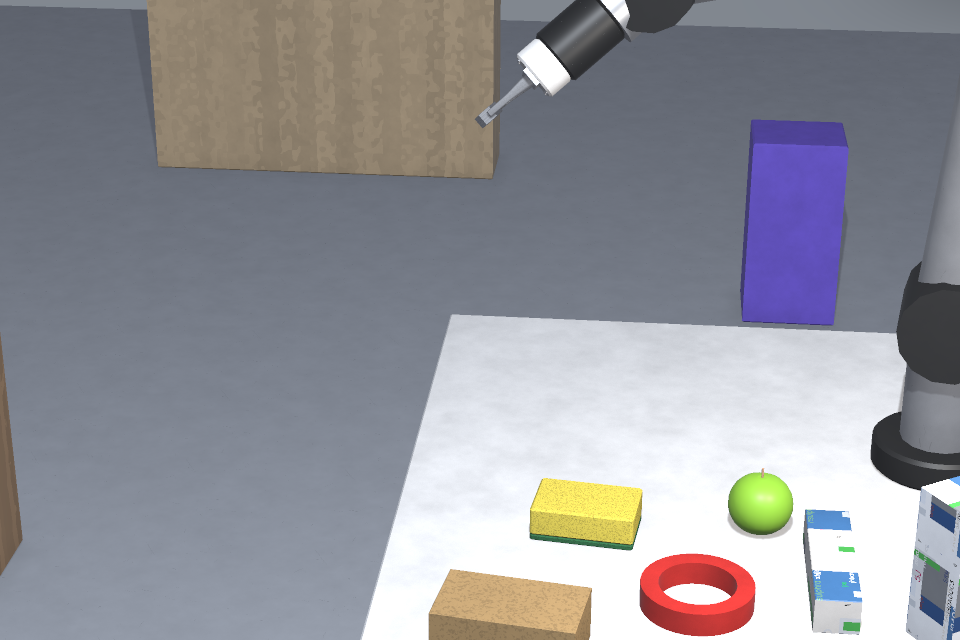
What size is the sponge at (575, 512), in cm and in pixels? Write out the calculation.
Physical size ≈ 11.2 cm
Opposite edges: (531, 508), (640, 520)
Apparent size = sqrt((640 - 531)^2 + (520 - 508)^2) = 110 px
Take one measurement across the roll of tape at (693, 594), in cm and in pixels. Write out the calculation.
Physical size ≈ 10.8 cm
Opposite edges: (640, 591), (754, 598)
Apparent size = sqrt((754 - 640)^2 + (598 - 591)^2) = 114 px
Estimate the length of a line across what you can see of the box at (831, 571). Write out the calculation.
Physical size ≈ 5.0 cm
Opposite edges: (806, 574), (857, 569)
Apparent size = sqrt((857 - 806)^2 + (574 - 569)^2) = 51 px
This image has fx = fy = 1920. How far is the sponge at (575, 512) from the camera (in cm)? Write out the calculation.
Depth = focal length * physical size / apparent size = 1920 * 11.2 / 110 = 195.5 cm
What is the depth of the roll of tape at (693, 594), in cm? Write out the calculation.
Depth = focal length * physical size / apparent size = 1920 * 10.8 / 114 = 181.9 cm
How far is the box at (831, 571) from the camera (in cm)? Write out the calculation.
Depth = focal length * physical size / apparent size = 1920 * 5.0 / 51 = 188.2 cm
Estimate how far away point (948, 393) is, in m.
2.04
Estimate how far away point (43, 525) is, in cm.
338.4
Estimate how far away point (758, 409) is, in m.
2.25
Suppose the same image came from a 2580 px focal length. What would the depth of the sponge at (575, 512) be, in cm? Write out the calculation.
Depth = focal length * physical size / apparent size = 2580 * 11.2 / 110 = 262.7 cm
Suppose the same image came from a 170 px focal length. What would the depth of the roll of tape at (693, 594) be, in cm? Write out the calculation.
Depth = focal length * physical size / apparent size = 170 * 10.8 / 114 = 16.1 cm
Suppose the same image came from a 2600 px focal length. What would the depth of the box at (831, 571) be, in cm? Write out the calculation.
Depth = focal length * physical size / apparent size = 2600 * 5.0 / 51 = 254.9 cm
